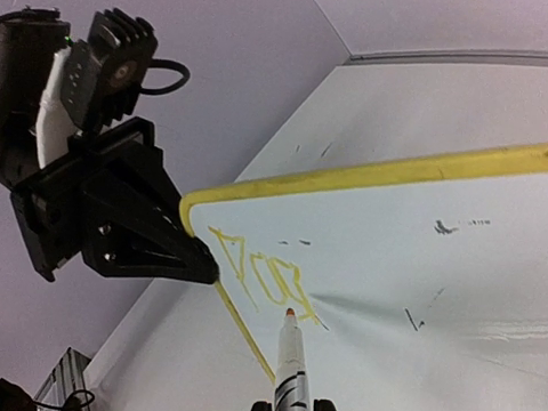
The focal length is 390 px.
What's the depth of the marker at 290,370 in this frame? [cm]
11cm
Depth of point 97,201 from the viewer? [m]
0.19m
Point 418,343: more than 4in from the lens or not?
yes
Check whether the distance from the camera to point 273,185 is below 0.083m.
no
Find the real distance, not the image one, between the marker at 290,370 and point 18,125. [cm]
24cm
